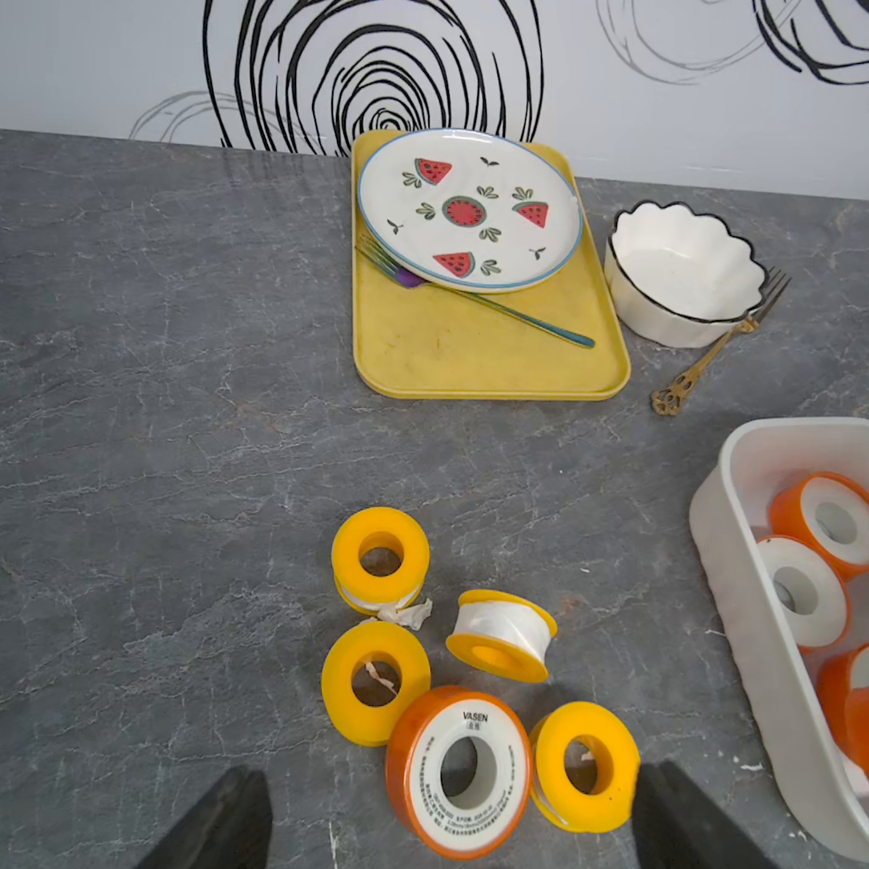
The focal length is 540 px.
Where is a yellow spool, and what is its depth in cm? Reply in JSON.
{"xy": [579, 811], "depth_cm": 27.0}
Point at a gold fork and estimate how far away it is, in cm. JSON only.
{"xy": [670, 398], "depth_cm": 43.8}
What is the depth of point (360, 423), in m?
0.389
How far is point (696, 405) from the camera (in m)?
0.442
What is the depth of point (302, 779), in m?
0.283
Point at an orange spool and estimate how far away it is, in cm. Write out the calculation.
Pixel: (462, 825)
Opposite edges: (386, 754), (528, 793)
Size in the image = √((528 - 386)² + (793 - 754)²) = 147 px
Physical size ≈ 7.4 cm
Depth = focal length × physical size / size in the image = 540 × 7.4 / 147 = 27.2 cm
